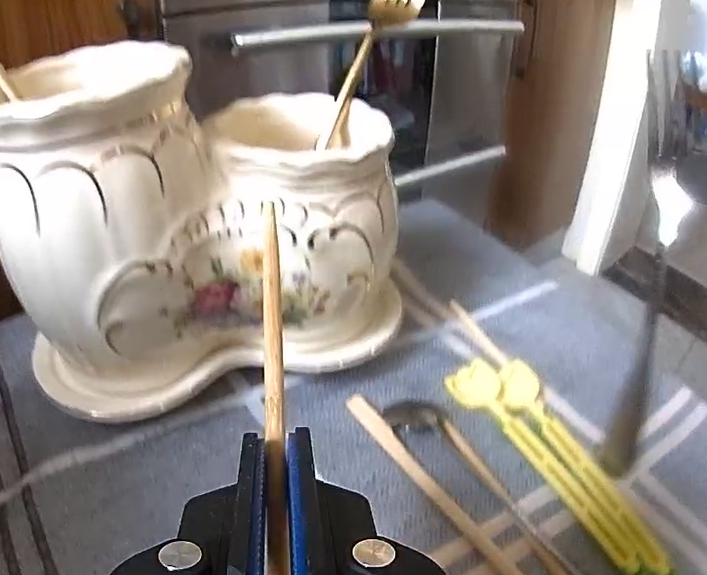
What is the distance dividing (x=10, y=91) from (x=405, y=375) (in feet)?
0.732

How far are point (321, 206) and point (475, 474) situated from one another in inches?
5.15

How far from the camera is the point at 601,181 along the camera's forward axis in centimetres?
120.1

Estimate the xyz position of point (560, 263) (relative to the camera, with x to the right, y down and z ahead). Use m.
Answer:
(0.545, -0.067, 1.337)

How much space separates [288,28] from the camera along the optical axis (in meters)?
0.488

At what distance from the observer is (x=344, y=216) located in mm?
204

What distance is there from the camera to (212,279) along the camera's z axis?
199 millimetres

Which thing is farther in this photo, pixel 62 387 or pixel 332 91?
pixel 332 91

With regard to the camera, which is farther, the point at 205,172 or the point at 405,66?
the point at 405,66

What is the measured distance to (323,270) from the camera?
20.9cm

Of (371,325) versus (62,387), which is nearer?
(62,387)

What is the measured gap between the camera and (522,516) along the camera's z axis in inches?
8.04

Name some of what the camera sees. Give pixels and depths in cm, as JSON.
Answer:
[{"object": "wooden chopstick", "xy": [272, 307], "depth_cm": 15.5}, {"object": "grey striped cloth", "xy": [121, 467], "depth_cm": 20.8}, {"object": "blurred silver fork", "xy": [633, 409], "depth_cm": 25.7}, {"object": "dark spoon", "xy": [412, 416], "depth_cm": 24.4}, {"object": "white ceramic double-pot holder", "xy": [141, 231], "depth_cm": 16.9}]

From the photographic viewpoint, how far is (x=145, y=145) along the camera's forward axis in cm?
16.3

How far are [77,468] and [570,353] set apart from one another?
26.4 cm

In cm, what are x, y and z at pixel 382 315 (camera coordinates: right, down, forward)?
(1.5, 1.4, 26.9)

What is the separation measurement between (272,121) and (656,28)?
1.106 metres

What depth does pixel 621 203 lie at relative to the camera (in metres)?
1.203
